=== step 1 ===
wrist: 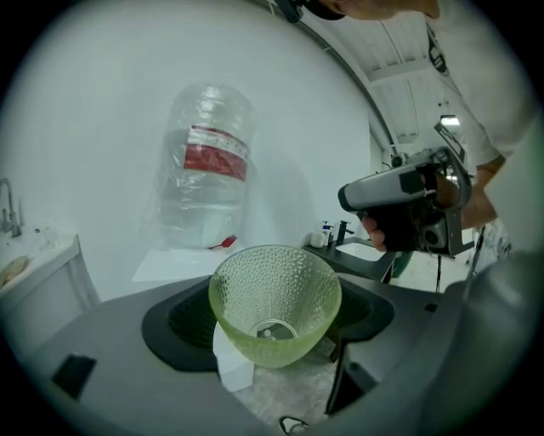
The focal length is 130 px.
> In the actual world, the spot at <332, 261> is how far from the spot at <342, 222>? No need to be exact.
Approximately 44 cm.
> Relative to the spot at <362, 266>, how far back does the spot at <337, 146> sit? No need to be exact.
Approximately 31 cm.
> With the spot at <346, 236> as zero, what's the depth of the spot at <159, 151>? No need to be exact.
Approximately -89 cm.
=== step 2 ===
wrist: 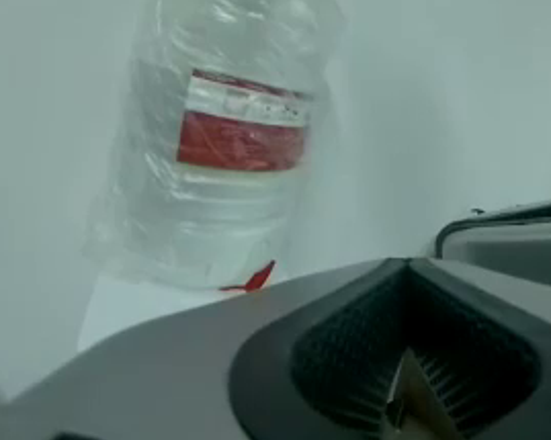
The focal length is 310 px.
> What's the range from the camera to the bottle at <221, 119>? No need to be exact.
Approximately 32 cm.
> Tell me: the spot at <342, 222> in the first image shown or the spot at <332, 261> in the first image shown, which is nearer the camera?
The spot at <332, 261> in the first image shown.
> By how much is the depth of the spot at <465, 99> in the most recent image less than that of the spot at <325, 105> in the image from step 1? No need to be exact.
10 cm.
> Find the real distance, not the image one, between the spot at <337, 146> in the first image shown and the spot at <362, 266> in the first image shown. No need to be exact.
Approximately 86 cm.
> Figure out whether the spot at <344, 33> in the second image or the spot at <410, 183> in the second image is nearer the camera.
The spot at <344, 33> in the second image.
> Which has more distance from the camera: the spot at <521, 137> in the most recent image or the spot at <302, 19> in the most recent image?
The spot at <521, 137> in the most recent image.
